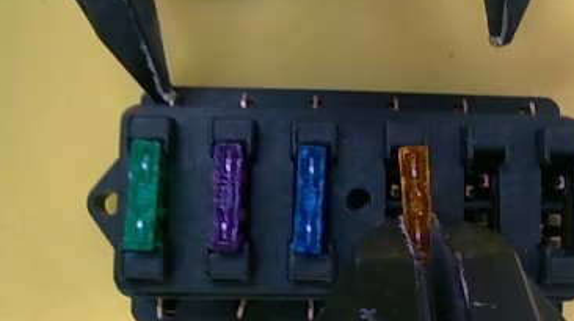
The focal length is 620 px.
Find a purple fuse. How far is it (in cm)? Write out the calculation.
Position in the image: (226, 198)
Opposite edges: (228, 141), (228, 254)
Apparent size = 254 - 141 = 113 px
Physical size ~ 2.2 cm
Distance = focal length * physical size / apparent size = 620 * 2.2 / 113 = 12.1 cm
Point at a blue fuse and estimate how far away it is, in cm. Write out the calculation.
Position in the image: (312, 194)
Opposite edges: (308, 255), (310, 144)
Apparent size = sqrt((310 - 308)**2 + (255 - 144)**2) = 111 px
Physical size ~ 2.2 cm
Distance = focal length * physical size / apparent size = 620 * 2.2 / 111 = 12.3 cm
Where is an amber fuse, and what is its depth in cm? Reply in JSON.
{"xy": [411, 179], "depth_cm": 11.7}
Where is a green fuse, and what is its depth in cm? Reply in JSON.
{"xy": [141, 194], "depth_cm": 11.9}
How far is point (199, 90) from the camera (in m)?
0.135
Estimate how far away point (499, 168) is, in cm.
12.7
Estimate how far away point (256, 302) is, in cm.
12.9
